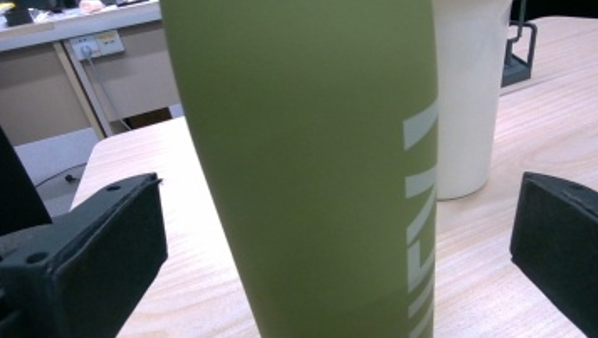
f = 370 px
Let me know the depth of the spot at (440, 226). 238 mm
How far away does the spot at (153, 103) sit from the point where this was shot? 1588 mm
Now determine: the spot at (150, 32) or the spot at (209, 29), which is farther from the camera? The spot at (150, 32)
